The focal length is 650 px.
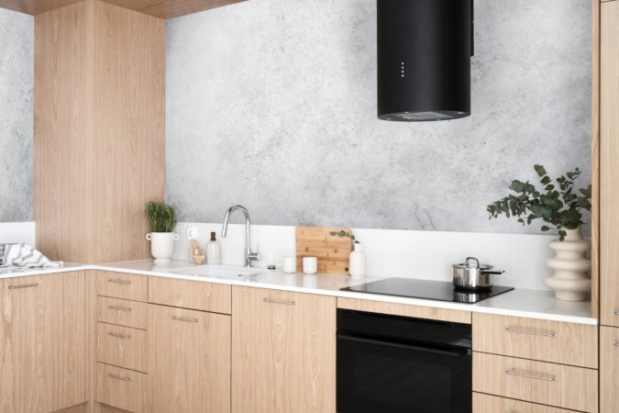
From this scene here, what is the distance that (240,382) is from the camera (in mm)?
3172

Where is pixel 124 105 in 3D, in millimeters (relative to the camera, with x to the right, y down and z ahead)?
(-1153, -631, 4062)

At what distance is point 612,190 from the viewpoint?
2.21m

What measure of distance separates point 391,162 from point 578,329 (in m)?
1.37

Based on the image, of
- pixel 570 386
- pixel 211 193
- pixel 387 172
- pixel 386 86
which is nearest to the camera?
pixel 570 386

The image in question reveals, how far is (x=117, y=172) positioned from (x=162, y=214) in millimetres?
377

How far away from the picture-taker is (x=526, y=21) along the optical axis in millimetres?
2951

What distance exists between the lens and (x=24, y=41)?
408 centimetres

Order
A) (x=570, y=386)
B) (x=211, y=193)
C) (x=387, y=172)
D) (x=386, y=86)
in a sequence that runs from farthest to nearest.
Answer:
1. (x=211, y=193)
2. (x=387, y=172)
3. (x=386, y=86)
4. (x=570, y=386)

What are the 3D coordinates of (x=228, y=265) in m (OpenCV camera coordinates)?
(-0.48, 0.35, 3.92)

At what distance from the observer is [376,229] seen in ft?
11.0

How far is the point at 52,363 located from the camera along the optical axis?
3598mm

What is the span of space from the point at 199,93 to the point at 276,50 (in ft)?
2.12

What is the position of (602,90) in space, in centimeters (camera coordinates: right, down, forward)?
(101, -40, 224)

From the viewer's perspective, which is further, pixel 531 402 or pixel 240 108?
pixel 240 108

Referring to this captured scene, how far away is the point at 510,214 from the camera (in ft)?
9.73

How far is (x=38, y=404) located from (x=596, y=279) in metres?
2.87

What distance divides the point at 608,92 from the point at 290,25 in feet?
6.57

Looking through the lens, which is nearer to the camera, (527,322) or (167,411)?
(527,322)

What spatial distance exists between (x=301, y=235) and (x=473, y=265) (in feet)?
3.51

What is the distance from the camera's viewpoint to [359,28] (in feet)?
11.4

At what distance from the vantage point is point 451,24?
106 inches
